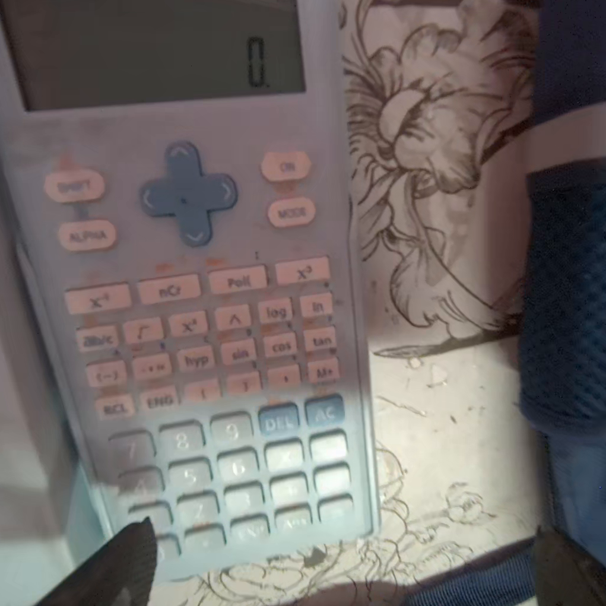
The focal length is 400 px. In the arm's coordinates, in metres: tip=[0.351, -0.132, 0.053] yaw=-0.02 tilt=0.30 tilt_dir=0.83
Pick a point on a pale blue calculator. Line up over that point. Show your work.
Pale blue calculator: pixel (190, 319)
Where the gripper would land: (321, 486)
Offset right in the picture ≈ -0.032 m
Offset up in the picture ≈ 0.048 m
Picture right, in the arm's axes = (cos(yaw), sin(yaw)) = (cos(-0.02), sin(-0.02)) = (1.000, -0.020)
Picture up, in the arm's axes = (-sin(yaw), cos(yaw)) = (0.020, 1.000)
Move = offset right × picture right + offset up × picture up = -0.032 × (1.000, -0.020) + 0.048 × (0.020, 1.000) = (-0.031, 0.049) m
Target = tip + move = (0.351, -0.132) + (-0.031, 0.049) = (0.320, -0.083) m
Distance to move = √((-0.031)² + 0.049²) = 0.058 m
Lined up to begin with (within 0.02 m)? 0.058 ≥ 0.02, so no
